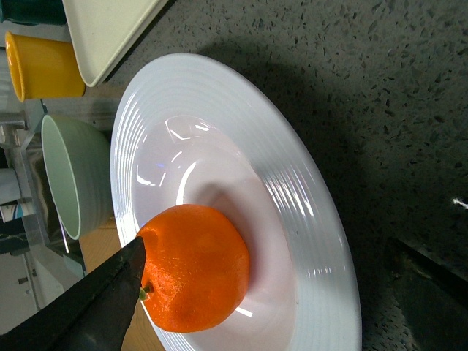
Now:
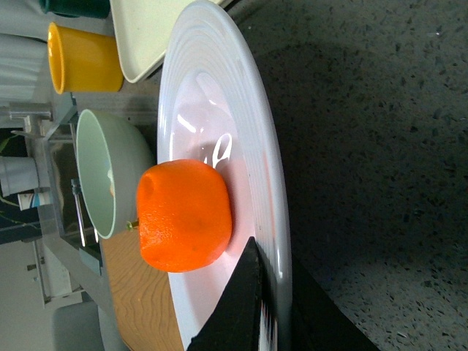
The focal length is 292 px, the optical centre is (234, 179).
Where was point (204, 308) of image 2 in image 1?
hidden
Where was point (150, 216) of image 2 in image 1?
moved
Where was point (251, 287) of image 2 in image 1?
on the gripper
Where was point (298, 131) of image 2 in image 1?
hidden
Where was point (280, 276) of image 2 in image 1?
on the gripper
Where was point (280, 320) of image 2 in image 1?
on the gripper
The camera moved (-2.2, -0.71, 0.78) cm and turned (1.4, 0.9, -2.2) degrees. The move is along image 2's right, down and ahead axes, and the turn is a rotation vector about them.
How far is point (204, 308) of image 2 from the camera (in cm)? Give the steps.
Same point in image 1: hidden, so can't triangulate
Estimated depth ≈ 19.6 cm
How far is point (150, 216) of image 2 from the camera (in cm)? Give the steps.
Same point in image 1: it moved, so can't triangulate
Estimated depth ≈ 15.9 cm
